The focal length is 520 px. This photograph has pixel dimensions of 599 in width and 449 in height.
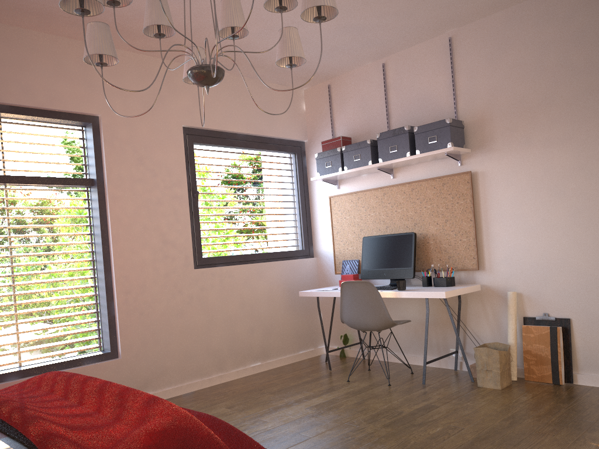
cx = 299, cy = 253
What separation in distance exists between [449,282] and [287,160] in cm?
225

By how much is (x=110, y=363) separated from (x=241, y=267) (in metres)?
1.50

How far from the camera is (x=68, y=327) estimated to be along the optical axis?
401 centimetres

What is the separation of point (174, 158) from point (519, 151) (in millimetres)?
2858

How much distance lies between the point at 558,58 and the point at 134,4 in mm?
3055

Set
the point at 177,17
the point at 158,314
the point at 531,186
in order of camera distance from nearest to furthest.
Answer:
the point at 177,17 → the point at 531,186 → the point at 158,314

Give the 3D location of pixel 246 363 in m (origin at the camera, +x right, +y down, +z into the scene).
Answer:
(-0.51, 1.06, 4.96)

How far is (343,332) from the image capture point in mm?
5502

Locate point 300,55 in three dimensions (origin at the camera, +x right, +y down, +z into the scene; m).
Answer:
(0.00, -1.01, 2.66)

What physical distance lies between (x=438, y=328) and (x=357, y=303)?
894mm

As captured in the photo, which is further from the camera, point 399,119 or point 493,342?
point 399,119

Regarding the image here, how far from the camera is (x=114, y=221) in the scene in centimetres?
413

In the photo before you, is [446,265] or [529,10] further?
[446,265]

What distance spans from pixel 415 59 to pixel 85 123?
2888 mm

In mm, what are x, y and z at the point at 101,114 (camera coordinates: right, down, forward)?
(-1569, -1095, 4103)

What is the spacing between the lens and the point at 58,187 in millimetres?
4014

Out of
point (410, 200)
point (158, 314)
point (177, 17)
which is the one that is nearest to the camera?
point (177, 17)

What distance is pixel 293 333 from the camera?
540 cm

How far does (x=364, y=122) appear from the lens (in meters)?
5.12

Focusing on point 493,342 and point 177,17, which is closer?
point 177,17

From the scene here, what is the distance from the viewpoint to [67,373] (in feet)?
8.35

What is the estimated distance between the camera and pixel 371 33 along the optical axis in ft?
14.2

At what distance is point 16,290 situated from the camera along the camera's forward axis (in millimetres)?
3773
